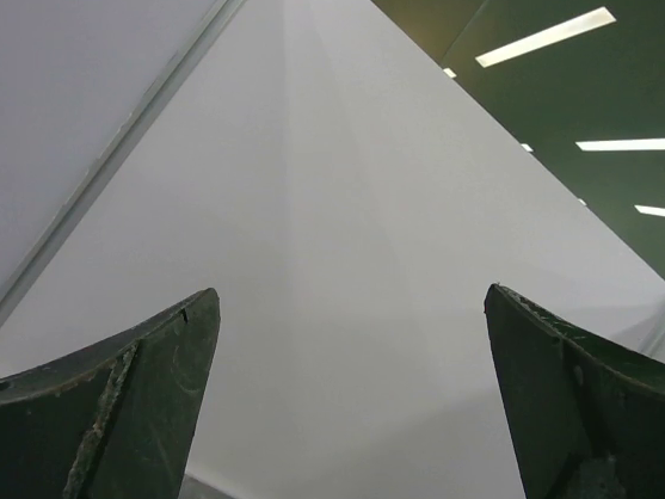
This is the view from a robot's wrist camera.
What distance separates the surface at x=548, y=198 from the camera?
About 99.3cm.

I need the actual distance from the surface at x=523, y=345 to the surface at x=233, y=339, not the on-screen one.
About 85.8cm.

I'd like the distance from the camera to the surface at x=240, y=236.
About 89.7cm.

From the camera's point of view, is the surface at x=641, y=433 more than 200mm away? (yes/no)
No.

